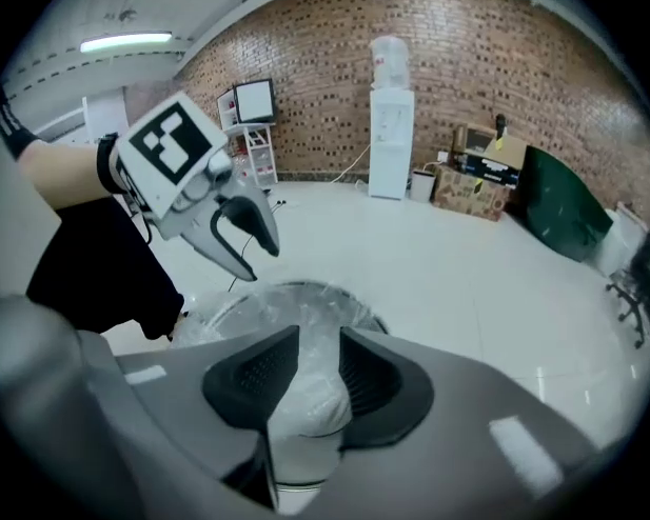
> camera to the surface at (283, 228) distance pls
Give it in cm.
approximately 94 cm
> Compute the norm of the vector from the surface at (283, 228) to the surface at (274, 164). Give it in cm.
approximately 131 cm
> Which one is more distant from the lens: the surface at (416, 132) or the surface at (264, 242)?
the surface at (416, 132)
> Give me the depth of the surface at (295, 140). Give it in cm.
approximately 152 cm
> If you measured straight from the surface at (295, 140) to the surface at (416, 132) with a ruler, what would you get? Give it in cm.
approximately 128 cm
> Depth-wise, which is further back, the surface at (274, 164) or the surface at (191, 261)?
the surface at (274, 164)
